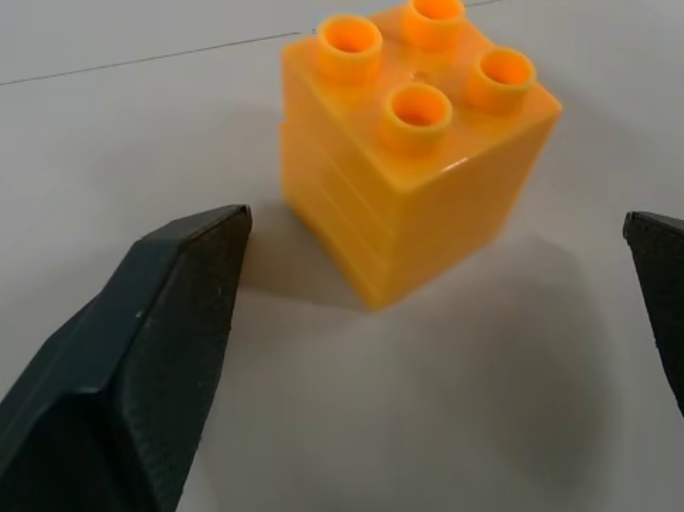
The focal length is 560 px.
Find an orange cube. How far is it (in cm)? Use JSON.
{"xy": [417, 126], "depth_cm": 7.6}
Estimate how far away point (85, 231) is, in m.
0.099
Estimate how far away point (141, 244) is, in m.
0.073
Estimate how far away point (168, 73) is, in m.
0.126
